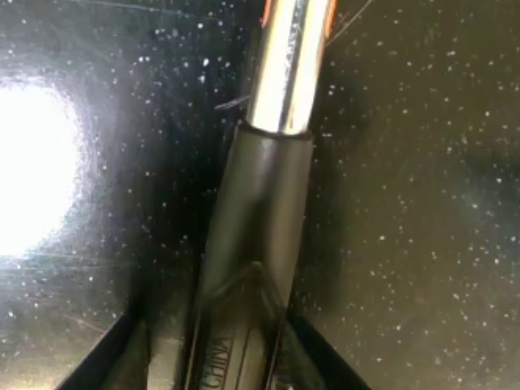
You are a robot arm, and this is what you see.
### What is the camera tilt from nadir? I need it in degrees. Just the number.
18

